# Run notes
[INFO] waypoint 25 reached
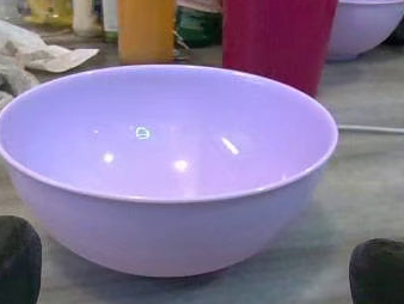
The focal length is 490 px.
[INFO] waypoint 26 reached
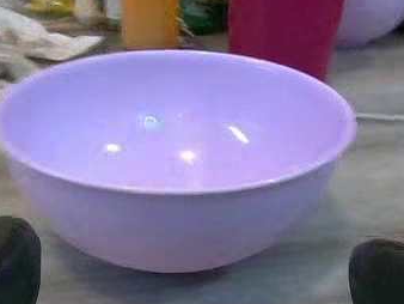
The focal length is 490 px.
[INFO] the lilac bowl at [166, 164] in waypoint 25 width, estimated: 10.5 cm.
